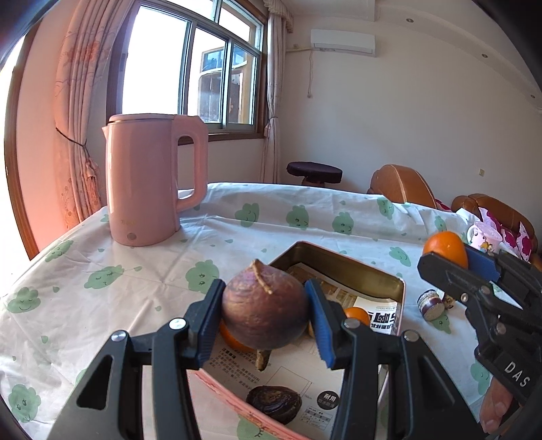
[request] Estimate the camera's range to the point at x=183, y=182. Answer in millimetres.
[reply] 1323
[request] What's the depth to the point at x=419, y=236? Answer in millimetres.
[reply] 376
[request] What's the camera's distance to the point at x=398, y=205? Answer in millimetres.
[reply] 427
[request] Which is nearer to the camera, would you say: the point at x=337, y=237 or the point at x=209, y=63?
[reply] point at x=337, y=237
